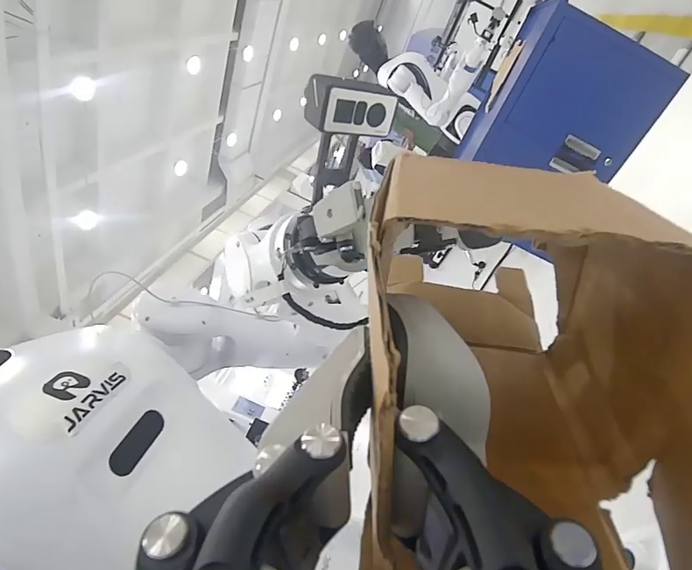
depth to the surface at 372,95:
32.8 cm.
the surface at 49,319 distance from lens:
447.0 cm.
Distance (the surface at 372,95, the surface at 151,468):
36.7 cm.
the surface at 288,292 vs the surface at 670,168 nearer:
The surface at 288,292.
the surface at 151,468 observed depth:
36.3 cm.
